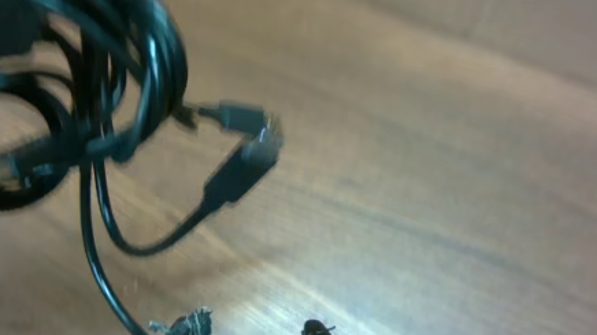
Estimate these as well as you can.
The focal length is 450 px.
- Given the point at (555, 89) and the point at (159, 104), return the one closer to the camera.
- the point at (159, 104)
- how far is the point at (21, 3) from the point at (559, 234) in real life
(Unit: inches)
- 19.3 in
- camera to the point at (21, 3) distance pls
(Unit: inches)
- 4.8 in
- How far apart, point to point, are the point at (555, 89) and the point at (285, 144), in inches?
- 12.8 in
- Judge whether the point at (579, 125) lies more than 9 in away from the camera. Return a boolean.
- true
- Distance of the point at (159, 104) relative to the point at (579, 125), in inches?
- 20.6 in
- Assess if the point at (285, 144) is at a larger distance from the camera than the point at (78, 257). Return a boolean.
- true
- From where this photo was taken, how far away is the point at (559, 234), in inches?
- 18.1 in
